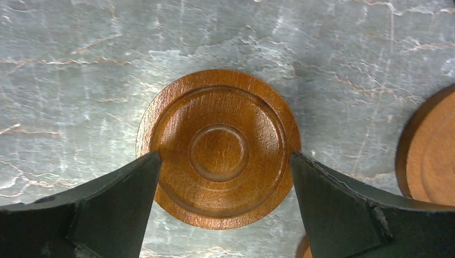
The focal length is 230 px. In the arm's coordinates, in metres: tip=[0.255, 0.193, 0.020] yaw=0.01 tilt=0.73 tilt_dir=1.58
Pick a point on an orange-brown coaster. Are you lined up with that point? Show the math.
Orange-brown coaster: pixel (425, 151)
Going straight down, the gripper lands at: (223, 153)
Offset right in the picture ≈ 0.136 m
Offset up in the picture ≈ 0.001 m
Picture right, in the arm's axes = (cos(yaw), sin(yaw)) = (cos(0.01), sin(0.01)) = (1.000, 0.010)
Picture up, in the arm's axes = (-sin(yaw), cos(yaw)) = (-0.010, 1.000)
Move = offset right × picture right + offset up × picture up = 0.136 × (1.000, 0.010) + 0.001 × (-0.010, 1.000) = (0.136, 0.002) m
Target = tip + move = (0.255, 0.193) + (0.136, 0.002) = (0.391, 0.195) m
Length of the move = √(0.136² + 0.002²) = 0.136 m
Lined up (within 0.02 m)? 0.136 ≥ 0.02, so no
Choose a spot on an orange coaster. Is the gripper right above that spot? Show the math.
Orange coaster: pixel (218, 126)
Going straight down, the gripper lands at: (223, 153)
Offset right in the picture ≈ -0.003 m
Offset up in the picture ≈ 0.018 m
Picture right, in the arm's axes = (cos(yaw), sin(yaw)) = (cos(0.01), sin(0.01)) = (1.000, 0.010)
Picture up, in the arm's axes = (-sin(yaw), cos(yaw)) = (-0.010, 1.000)
Move = offset right × picture right + offset up × picture up = -0.003 × (1.000, 0.010) + 0.018 × (-0.010, 1.000) = (-0.003, 0.018) m
Target = tip + move = (0.255, 0.193) + (-0.003, 0.018) = (0.252, 0.211) m
Length of the move = √((-0.003)² + 0.018²) = 0.018 m
Lined up (within 0.02 m)? 0.018 < 0.02, so yes
